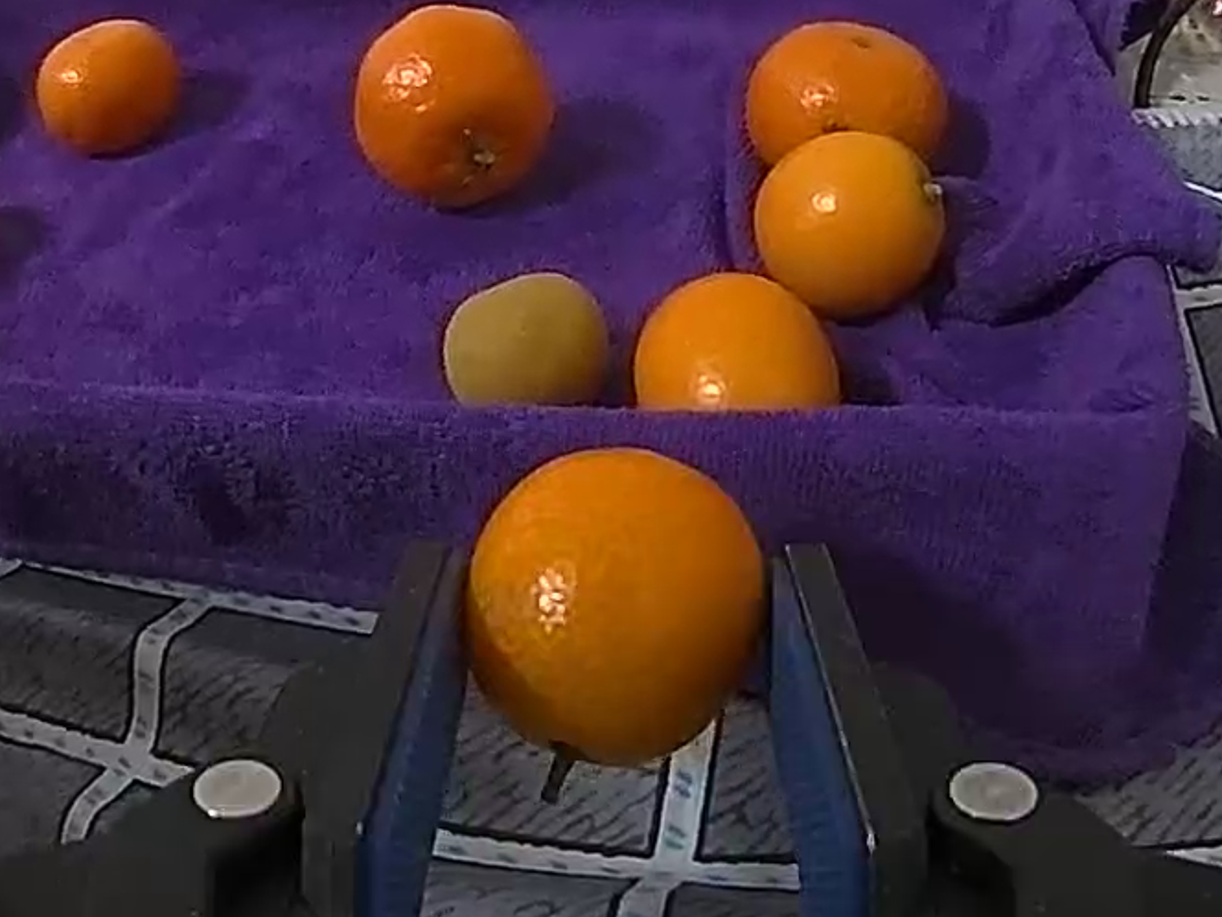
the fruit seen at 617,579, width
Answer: 3.0 centimetres
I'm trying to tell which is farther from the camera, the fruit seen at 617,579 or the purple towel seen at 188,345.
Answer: the purple towel
